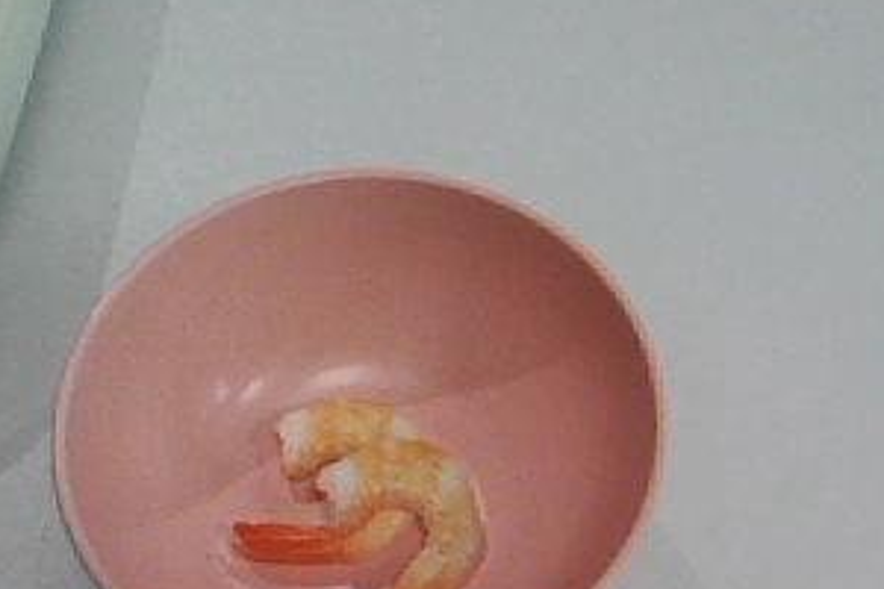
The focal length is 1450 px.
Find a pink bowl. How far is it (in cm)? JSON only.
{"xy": [425, 295], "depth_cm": 36.8}
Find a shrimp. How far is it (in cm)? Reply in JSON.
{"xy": [414, 478], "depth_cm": 35.7}
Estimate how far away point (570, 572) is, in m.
0.330
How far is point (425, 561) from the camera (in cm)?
35.4
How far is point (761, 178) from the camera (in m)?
0.429
